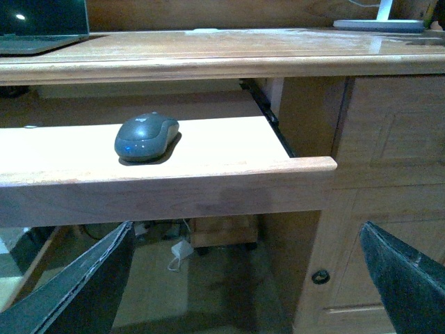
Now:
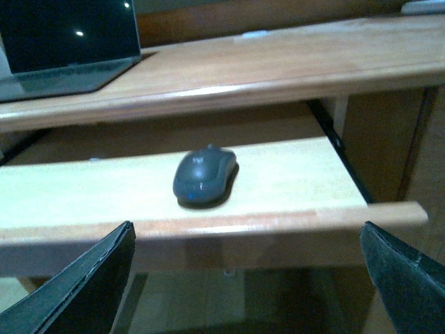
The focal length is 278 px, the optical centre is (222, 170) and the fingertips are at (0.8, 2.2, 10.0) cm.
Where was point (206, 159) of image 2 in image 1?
[149, 120]
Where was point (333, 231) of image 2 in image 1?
[260, 176]
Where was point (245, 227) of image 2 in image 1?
[183, 174]
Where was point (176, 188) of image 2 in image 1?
[118, 144]
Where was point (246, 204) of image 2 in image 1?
[185, 160]
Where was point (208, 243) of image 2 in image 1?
[145, 189]
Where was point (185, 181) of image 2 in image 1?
[126, 138]
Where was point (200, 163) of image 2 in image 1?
[143, 122]
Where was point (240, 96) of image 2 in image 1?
[185, 69]
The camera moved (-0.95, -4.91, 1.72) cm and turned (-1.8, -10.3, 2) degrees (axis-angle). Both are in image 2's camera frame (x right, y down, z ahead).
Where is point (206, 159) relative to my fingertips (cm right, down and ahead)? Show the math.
Match in image 1: (149, 120)
Lens distortion: small
Without the rotation = (149, 120) rotated by (1.8, 10.3, -2) degrees = (198, 114)
Disparity in y = 114 - 159 = -45 px
Pixels from centre = 114 - 170 = -56 px
Depth = (focal length * move down - pixels from centre * move ahead) / disparity = (278 * (-4.91) - (-56) * 1.72) / (-45) = (-1364.98 - (-96.32)) / (-45) = -1268.66 / (-45) = 28.2 cm
Right of the camera = (x - centre x) * depth / focal length = (206 - 222) * 28.2 / 278 = -1.6 cm
Down from the camera = (y - centre y) * depth / focal length = (159 - 170) * 28.2 / 278 = -1.1 cm
From the fingertips = (right, down, depth) - fingertips = (-1.6, -1.1, 28.2) - (0.8, 2.2, 10.0) = (-2.4, -3.3, 18.2) cm
Between the fingers? no
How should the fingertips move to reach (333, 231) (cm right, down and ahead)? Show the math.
Match in image 1: (260, 176)
Lens distortion: small
Without the rotation = (260, 176) rotated by (1.8, 10.3, -2) degrees = (313, 165)
Disparity in y = 165 - 231 = -66 px
Pixels from centre = 165 - 170 = -5 px
Depth = (focal length * move down - pixels from centre * move ahead) / disparity = (278 * (-4.91) - (-5) * 1.72) / (-66) = (-1364.98 - (-8.6)) / (-66) = -1356.38 / (-66) = 20.6 cm
Right of the camera = (x - centre x) * depth / focal length = (333 - 222) * 20.6 / 278 = 8.2 cm
Down from the camera = (y - centre y) * depth / focal length = (231 - 170) * 20.6 / 278 = 4.5 cm
From the fingertips = (right, down, depth) - fingertips = (8.2, 4.5, 20.6) - (0.8, 2.2, 10.0) = (7.4, 2.3, 10.6) cm
Between the fingers? no
